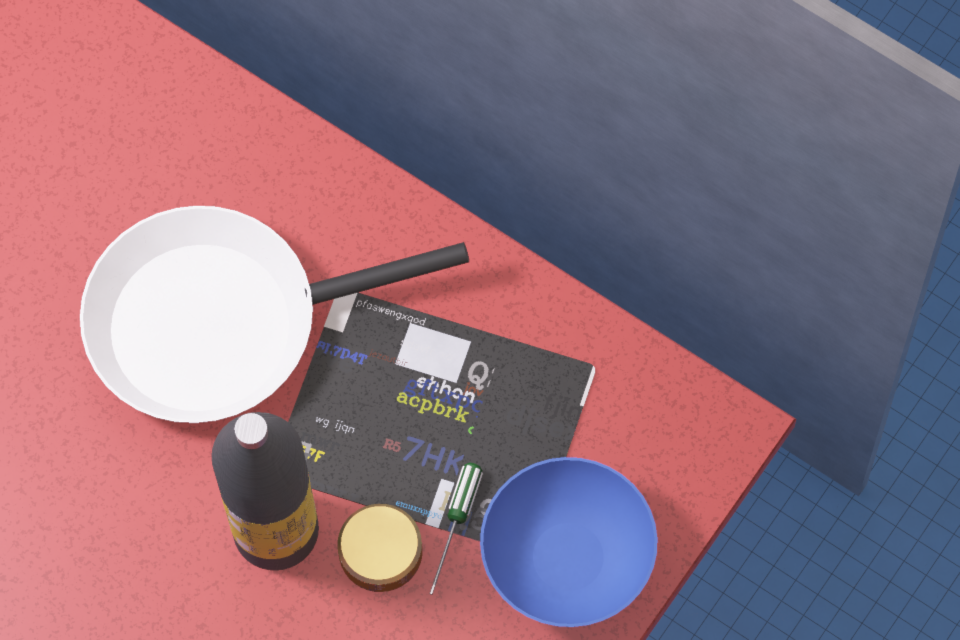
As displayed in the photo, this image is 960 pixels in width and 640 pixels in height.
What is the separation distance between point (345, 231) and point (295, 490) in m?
0.41

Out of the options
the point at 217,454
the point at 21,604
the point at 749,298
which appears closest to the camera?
the point at 217,454

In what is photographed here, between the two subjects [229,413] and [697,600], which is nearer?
[229,413]

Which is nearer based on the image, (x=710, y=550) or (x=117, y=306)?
(x=117, y=306)

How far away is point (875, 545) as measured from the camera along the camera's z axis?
4.20 metres

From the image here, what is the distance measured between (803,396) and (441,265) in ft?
2.87

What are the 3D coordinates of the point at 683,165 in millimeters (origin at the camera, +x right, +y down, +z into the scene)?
(232, -176, 3664)

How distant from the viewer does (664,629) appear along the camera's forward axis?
416.4cm

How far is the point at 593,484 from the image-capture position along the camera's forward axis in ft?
10.68

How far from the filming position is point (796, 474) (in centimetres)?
423.7

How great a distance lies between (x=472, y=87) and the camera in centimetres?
386.6

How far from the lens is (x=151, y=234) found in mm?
3364

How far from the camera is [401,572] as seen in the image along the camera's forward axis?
3.22 metres

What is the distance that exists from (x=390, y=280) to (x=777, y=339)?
30.42 inches

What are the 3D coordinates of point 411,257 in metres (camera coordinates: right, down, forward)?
(-0.071, -0.064, 3.314)

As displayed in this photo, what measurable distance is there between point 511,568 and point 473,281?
321 millimetres

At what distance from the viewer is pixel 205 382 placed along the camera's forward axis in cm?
333.1
